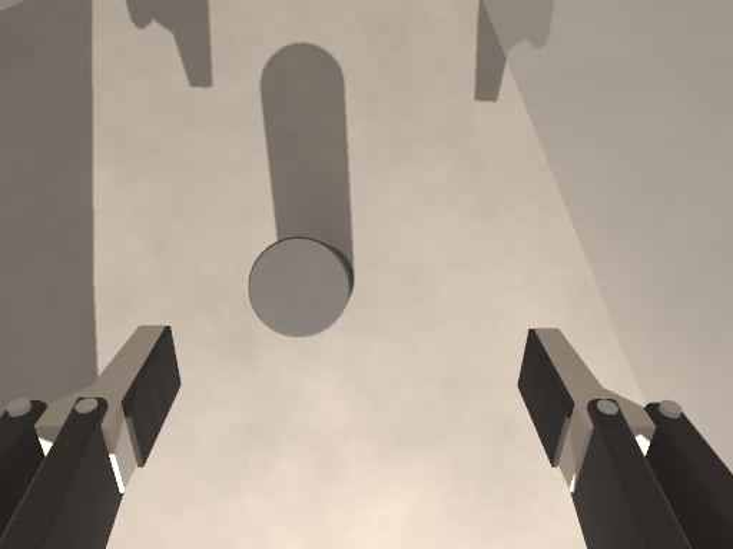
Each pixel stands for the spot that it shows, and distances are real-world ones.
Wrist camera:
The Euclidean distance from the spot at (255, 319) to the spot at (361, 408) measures 0.069 m.
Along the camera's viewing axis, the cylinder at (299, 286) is 0.181 m out.
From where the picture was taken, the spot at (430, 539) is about 0.258 m away.
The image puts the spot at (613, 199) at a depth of 0.254 m.
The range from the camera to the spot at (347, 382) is 0.256 m.
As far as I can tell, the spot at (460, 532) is 0.258 m from the camera.
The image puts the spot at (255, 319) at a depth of 0.255 m.
